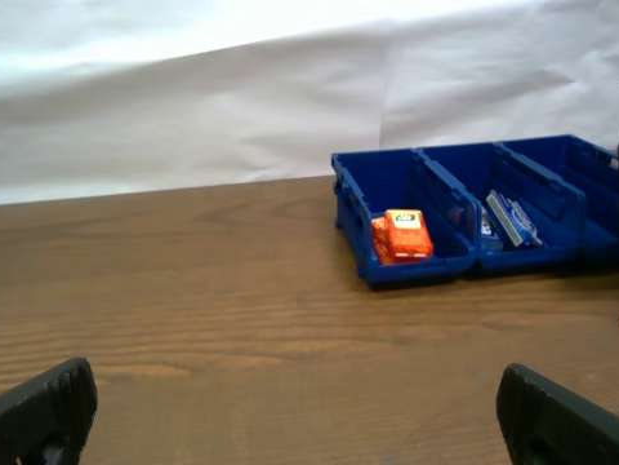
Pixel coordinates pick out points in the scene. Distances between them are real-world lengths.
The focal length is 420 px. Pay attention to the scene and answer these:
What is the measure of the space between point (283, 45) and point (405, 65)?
16.5 centimetres

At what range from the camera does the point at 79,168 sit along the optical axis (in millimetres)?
574

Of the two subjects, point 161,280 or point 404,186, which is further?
point 404,186

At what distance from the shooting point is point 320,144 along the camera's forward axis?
23.71 inches

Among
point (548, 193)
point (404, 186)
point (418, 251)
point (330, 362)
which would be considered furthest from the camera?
point (404, 186)

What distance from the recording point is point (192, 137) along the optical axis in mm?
572

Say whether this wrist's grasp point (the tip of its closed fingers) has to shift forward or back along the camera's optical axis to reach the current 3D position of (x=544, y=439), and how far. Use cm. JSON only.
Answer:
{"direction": "back", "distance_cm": 2.1}

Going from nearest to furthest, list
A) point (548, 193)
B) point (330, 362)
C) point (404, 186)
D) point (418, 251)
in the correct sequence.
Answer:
1. point (330, 362)
2. point (418, 251)
3. point (548, 193)
4. point (404, 186)

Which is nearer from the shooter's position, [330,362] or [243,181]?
[330,362]

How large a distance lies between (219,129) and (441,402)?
0.437 meters

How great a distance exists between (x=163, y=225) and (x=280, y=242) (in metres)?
0.156

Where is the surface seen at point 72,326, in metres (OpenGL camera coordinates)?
(-0.211, -0.083, -0.361)

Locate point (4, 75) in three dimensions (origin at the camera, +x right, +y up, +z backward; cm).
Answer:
(-38.4, 19.8, -50.3)

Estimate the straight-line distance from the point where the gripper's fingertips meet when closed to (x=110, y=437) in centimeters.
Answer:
23.7

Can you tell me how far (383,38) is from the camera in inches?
21.21

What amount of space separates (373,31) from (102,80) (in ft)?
1.153

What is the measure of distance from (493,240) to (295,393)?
0.847ft

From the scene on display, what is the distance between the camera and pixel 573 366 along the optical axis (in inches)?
12.52

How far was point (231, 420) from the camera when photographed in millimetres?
281

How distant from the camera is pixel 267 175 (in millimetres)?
616

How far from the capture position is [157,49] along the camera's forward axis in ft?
1.686

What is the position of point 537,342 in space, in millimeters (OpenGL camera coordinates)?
(180, -88, -339)

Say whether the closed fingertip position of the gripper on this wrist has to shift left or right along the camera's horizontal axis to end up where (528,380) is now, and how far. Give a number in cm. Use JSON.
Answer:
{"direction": "right", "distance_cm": 4.8}

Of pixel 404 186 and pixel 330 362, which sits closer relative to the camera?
pixel 330 362

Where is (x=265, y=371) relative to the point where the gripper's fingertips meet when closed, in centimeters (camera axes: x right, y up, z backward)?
(-2.9, -7.0, -22.2)

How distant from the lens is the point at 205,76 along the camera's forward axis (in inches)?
21.06

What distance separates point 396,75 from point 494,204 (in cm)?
23.1
